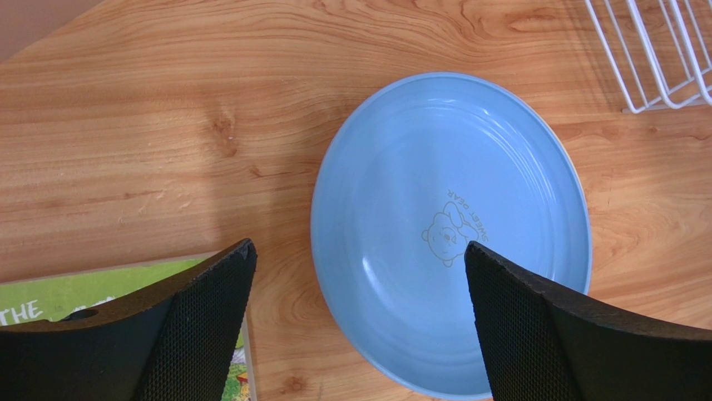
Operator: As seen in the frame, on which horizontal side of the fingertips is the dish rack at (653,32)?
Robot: right
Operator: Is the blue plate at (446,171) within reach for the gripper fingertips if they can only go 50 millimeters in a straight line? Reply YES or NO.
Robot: NO
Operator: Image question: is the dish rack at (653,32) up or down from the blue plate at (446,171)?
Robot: up
